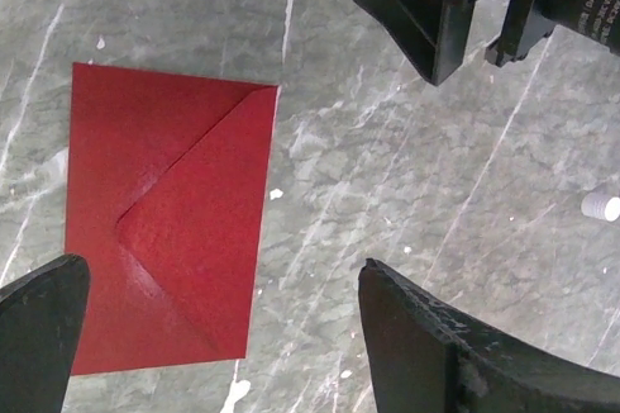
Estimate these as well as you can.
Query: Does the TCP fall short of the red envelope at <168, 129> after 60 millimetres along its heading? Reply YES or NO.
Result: YES
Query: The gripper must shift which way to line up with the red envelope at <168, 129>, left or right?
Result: Going by the photo, left.
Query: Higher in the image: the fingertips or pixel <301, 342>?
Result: In the image, the fingertips appear higher than pixel <301, 342>.
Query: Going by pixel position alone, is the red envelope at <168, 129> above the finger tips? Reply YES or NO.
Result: YES.
